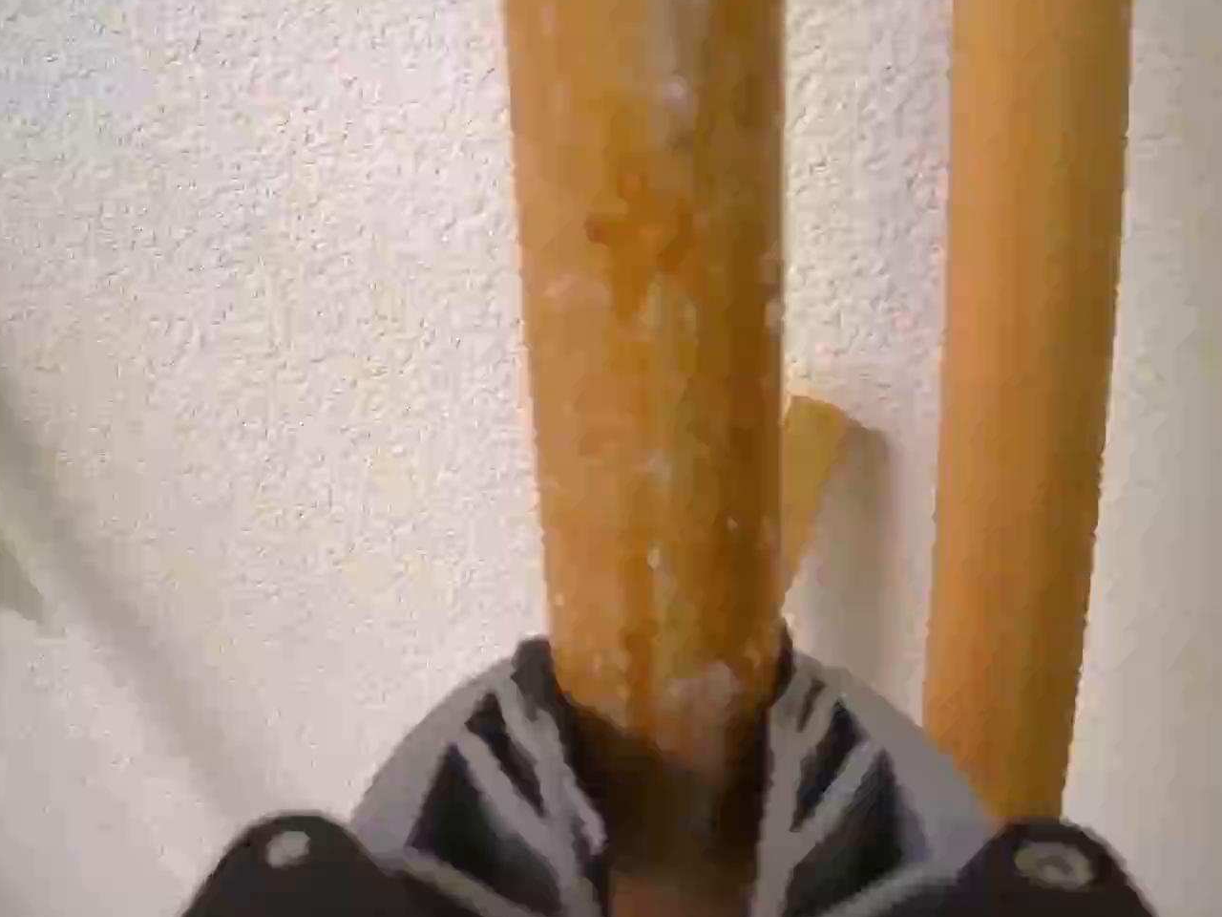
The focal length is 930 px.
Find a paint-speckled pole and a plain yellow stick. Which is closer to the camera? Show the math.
Paint-speckled pole: at (633, 150), depth ~ 7.8 cm
Plain yellow stick: at (1031, 150), depth ~ 15.0 cm
Compare the depths: 7.8 < 15.0
Closer: paint-speckled pole
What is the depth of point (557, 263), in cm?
8.3
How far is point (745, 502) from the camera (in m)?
0.09
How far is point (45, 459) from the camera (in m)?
0.34
